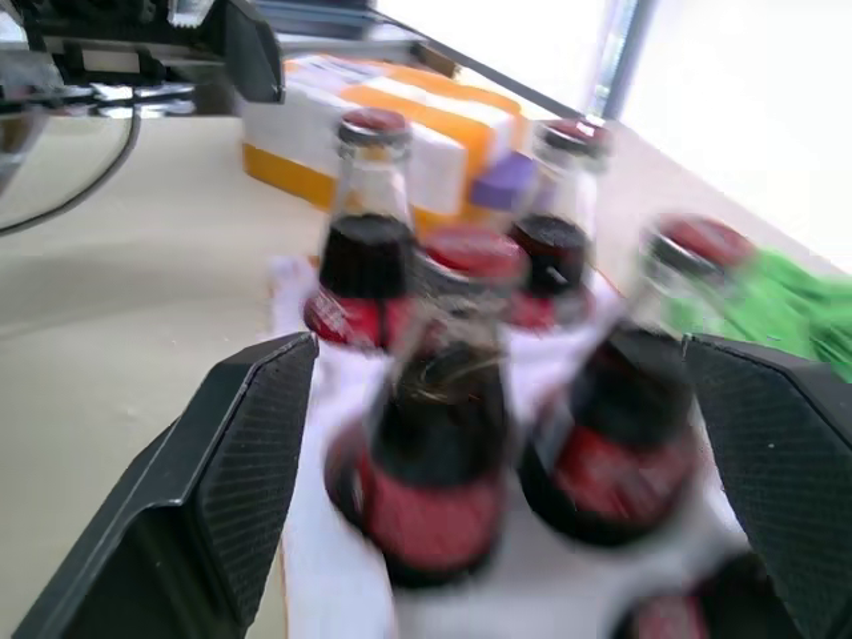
### Would a ruler show the cola bottle near (360, 305) as wider than 0.95 in? True or false?
True.

### Okay, and how long is the cola bottle near (360, 305)?
4.2 in.

### distance camera the cola bottle near (360, 305)
9.4 in.

